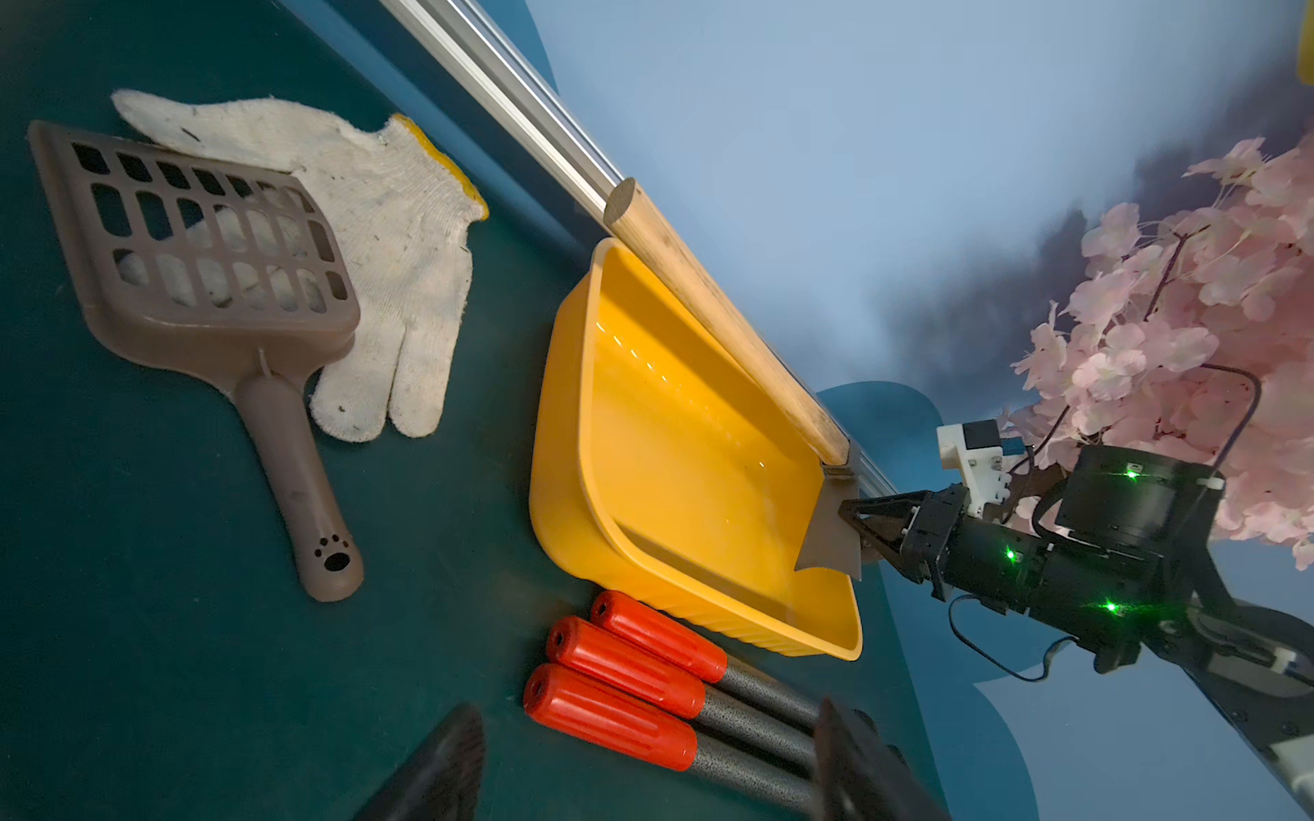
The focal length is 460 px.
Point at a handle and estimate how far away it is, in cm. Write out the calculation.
Pixel: (267, 397)
Endpoints: (259, 375), (343, 598)
Apparent size = √((343 - 259)² + (598 - 375)²) = 238 px
True size ≈ 8.9 cm
Distance = focal length × true size / apparent size = 460 × 8.9 / 238 = 17.2 cm
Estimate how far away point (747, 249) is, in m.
0.429
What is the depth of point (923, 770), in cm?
61.2
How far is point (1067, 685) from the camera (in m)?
0.630
